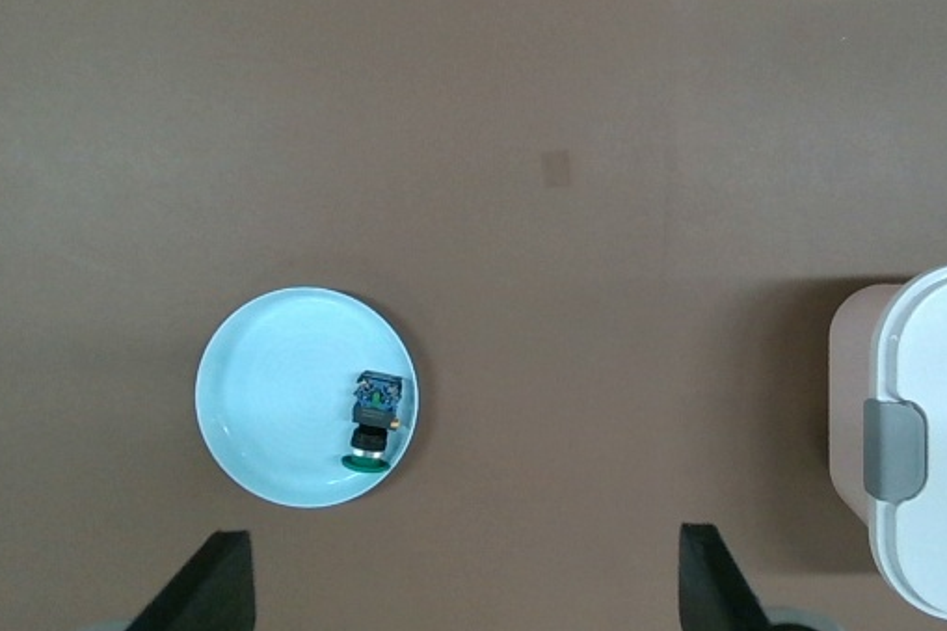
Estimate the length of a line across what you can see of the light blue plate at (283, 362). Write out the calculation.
Physical size ≈ 18.2 cm
Opposite edges: (306, 289), (306, 507)
Apparent size = 507 - 289 = 218 px
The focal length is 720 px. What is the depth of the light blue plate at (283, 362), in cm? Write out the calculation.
Distance = focal length × physical size / apparent size = 720 × 18.2 / 218 = 60.1 cm
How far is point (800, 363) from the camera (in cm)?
60.8
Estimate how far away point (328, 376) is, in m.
0.61
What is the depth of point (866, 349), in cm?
48.4
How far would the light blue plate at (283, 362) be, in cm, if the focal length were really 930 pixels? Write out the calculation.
Distance = focal length × physical size / apparent size = 930 × 18.2 / 218 = 77.6 cm
